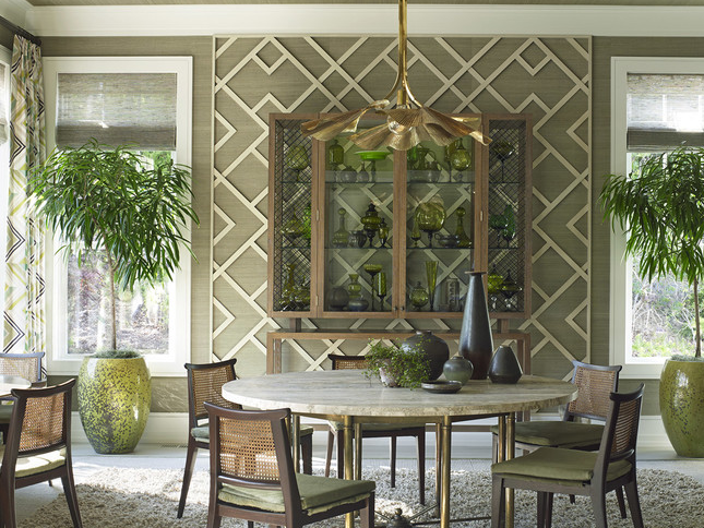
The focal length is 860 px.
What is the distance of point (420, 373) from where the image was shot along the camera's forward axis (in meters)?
3.58

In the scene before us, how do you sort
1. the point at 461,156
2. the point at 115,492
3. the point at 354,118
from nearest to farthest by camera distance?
the point at 354,118, the point at 115,492, the point at 461,156

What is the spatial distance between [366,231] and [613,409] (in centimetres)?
277

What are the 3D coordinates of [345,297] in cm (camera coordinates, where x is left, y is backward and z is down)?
(4, -568, 22)

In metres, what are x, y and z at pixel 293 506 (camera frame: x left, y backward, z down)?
(0.19, -2.83, 0.79)

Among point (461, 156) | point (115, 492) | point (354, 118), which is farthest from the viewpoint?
point (461, 156)

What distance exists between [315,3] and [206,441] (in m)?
3.30

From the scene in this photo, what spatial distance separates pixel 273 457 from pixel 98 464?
9.32 feet

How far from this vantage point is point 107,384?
5618 mm

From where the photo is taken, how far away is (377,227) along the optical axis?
566cm

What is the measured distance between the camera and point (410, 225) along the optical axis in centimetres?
565

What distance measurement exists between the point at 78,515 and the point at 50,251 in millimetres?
3109

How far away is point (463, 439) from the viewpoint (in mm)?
5874

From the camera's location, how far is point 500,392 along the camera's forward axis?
3496 mm

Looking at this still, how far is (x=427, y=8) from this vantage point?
592 centimetres

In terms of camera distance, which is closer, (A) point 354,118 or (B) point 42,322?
(A) point 354,118

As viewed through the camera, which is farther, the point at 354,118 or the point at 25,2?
the point at 25,2

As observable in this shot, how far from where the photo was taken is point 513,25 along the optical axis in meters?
5.93

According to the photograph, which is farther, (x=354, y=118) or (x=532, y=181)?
(x=532, y=181)

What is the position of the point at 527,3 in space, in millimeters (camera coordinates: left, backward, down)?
(-1217, -5853, -1802)

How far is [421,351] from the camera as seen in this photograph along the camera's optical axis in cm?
365

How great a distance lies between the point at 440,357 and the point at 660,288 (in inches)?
115

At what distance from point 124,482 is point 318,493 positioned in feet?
7.39
